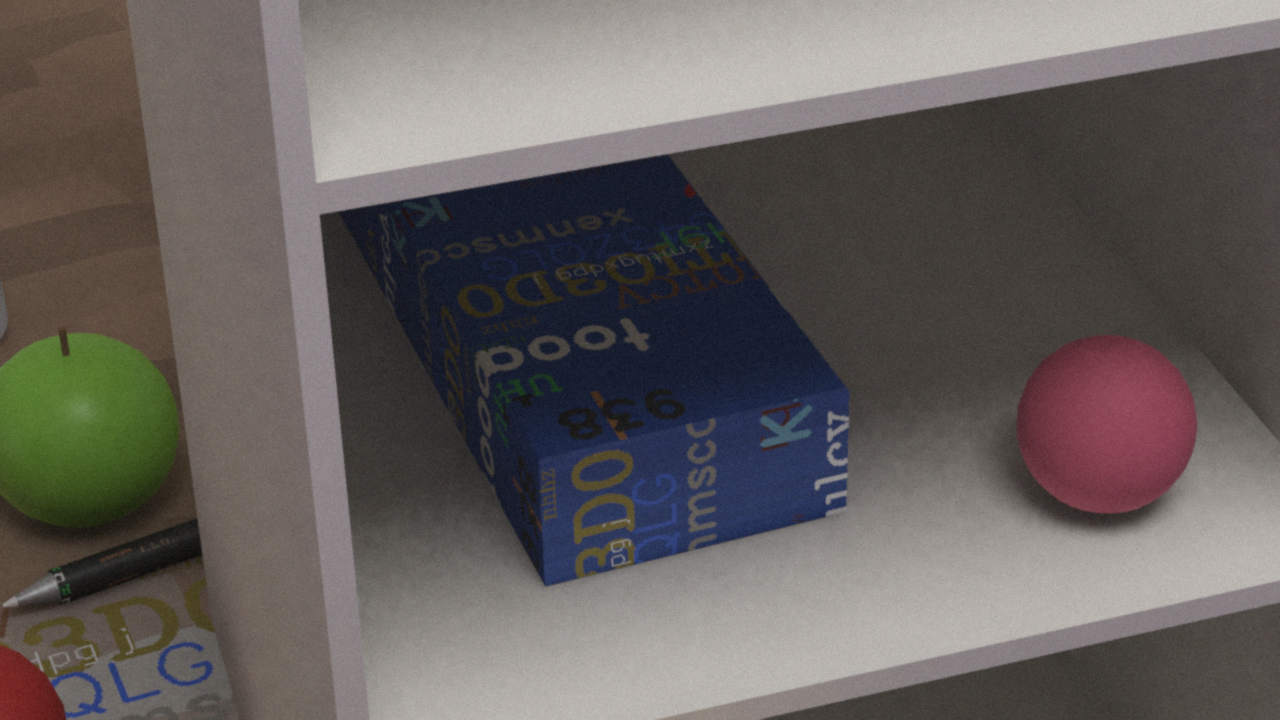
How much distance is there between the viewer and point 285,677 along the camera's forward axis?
690 millimetres

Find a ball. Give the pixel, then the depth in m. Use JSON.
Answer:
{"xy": [1106, 424], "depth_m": 0.652}

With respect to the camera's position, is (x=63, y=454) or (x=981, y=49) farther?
(x=63, y=454)

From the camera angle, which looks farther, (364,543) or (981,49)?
(364,543)

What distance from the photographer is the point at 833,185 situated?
0.810m

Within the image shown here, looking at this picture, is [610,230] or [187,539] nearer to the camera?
[610,230]

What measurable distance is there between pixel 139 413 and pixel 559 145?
0.414 meters

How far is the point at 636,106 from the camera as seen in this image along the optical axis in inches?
21.40

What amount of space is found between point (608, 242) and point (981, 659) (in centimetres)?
15.1

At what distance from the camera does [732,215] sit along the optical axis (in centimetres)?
79.8

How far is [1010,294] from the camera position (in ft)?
2.496

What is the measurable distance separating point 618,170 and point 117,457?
0.246m

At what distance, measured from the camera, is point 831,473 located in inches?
26.48

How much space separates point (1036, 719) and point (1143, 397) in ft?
0.699

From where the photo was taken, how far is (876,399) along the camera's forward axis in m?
0.721

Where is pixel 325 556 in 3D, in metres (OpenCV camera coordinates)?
(-0.064, 0.040, 0.569)

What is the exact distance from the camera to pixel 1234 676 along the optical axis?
75.4 cm

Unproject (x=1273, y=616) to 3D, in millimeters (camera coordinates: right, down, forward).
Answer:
(163, 66, 724)
